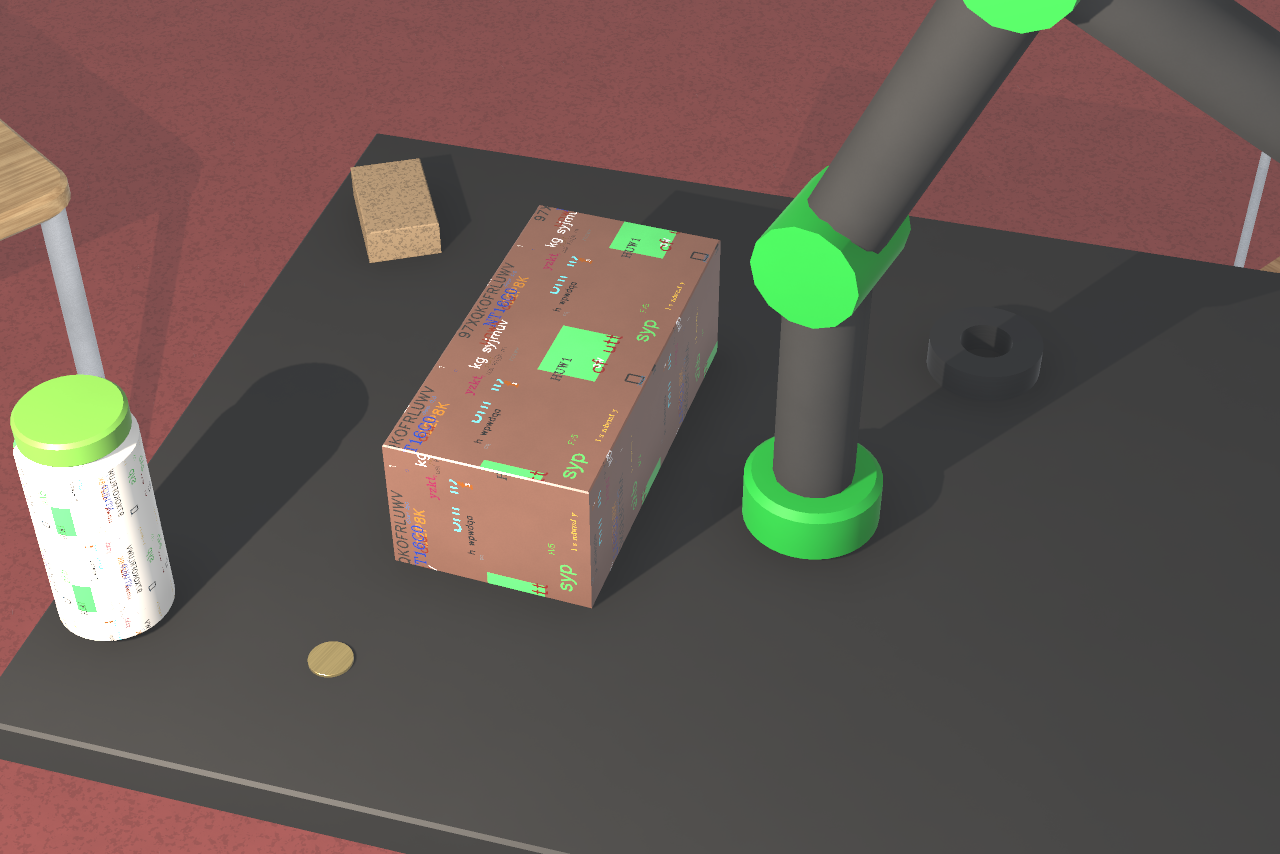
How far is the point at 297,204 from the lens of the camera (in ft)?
9.169

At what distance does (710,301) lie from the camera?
1175 mm

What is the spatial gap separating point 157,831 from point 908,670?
1166 millimetres

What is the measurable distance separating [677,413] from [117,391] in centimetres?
33.3

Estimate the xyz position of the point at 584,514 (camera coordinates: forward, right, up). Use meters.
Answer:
(1.011, -0.029, -0.045)

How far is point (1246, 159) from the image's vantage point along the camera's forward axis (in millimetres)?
2880

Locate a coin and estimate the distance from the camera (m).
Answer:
(330, 659), 1.027 m

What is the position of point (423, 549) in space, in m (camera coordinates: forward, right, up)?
(1.070, -0.118, -0.067)

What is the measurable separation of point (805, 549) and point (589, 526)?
0.132 metres

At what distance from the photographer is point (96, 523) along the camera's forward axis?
0.978 m

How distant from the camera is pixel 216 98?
3.008 metres

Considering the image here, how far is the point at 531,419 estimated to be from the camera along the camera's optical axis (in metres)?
1.043

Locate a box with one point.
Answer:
[555,405]

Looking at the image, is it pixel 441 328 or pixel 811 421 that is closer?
pixel 811 421

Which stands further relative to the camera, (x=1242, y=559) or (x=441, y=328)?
(x=441, y=328)

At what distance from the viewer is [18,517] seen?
7.582 feet

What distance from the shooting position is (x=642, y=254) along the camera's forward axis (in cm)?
115.5

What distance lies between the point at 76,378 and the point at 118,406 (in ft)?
0.109
